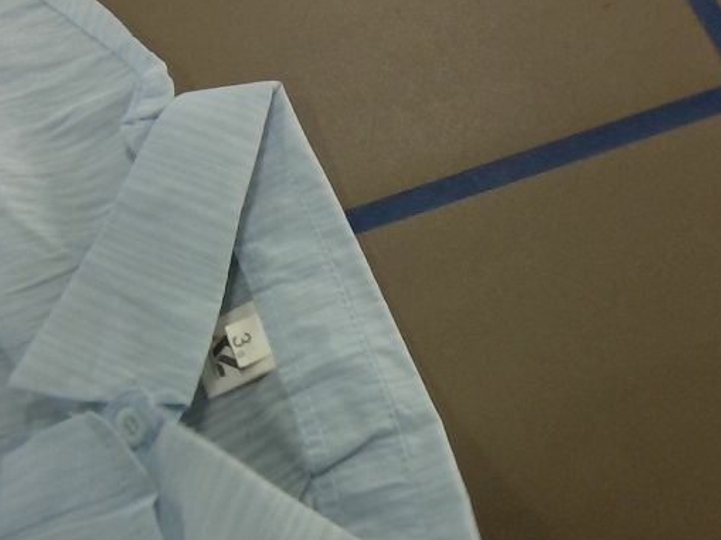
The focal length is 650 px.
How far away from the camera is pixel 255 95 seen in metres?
0.24

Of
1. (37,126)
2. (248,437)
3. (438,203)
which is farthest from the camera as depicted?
(37,126)

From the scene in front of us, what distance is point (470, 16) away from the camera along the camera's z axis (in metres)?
0.25

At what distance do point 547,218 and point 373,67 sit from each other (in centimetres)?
8.8

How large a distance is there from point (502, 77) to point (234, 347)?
0.453 feet

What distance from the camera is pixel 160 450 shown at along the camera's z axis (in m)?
0.18

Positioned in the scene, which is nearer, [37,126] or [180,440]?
[180,440]

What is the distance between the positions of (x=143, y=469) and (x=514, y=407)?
0.366 ft

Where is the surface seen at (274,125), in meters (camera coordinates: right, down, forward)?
(-0.031, -0.052, 0.235)

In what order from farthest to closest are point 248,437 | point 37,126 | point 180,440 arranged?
point 37,126
point 248,437
point 180,440

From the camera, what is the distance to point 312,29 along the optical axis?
259 millimetres

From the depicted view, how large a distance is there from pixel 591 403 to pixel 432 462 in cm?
5.3

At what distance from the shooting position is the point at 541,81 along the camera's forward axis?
9.51 inches

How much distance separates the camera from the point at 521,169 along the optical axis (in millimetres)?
231

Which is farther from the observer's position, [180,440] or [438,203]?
[438,203]

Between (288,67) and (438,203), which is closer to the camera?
(438,203)

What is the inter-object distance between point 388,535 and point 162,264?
0.369 ft

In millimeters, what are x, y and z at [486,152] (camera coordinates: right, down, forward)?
(45, -42, 234)

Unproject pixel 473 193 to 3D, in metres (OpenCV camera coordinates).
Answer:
(0.040, -0.027, 0.229)

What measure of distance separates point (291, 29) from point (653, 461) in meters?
0.20

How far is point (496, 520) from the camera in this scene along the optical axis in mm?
193

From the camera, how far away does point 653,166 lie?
226 mm

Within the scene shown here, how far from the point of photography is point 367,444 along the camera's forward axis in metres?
0.20
